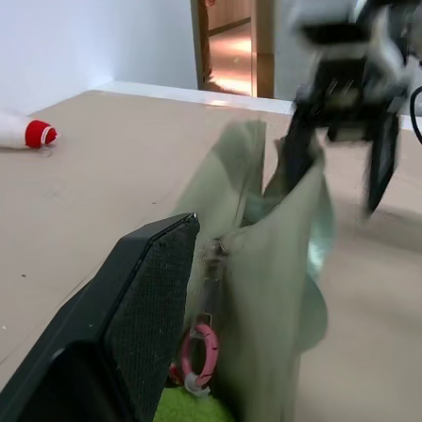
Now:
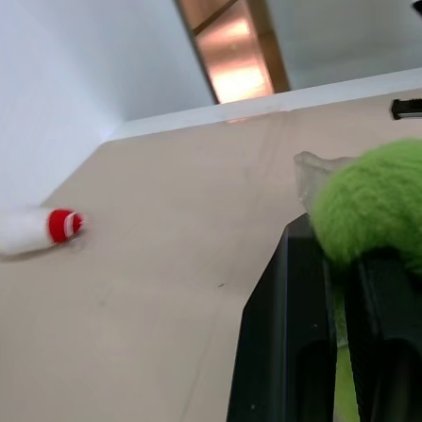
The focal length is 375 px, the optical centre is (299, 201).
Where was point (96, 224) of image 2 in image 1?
[67, 143]
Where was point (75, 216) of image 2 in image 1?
[51, 130]
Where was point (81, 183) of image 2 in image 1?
[62, 114]
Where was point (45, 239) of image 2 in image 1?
[22, 139]
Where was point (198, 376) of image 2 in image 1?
hidden
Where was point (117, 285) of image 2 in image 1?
[71, 185]
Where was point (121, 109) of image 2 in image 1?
[116, 69]
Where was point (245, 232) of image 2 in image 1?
[185, 176]
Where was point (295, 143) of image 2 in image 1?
hidden
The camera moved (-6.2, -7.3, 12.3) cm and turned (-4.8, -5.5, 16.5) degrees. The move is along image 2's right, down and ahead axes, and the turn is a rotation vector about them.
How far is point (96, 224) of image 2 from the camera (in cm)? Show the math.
In image 1: (67, 143)
Lens distortion: too large to triangulate
Depth: about 50.2 cm
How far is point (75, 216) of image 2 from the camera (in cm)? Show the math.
In image 1: (51, 130)
Lens distortion: too large to triangulate
Depth: about 47.1 cm
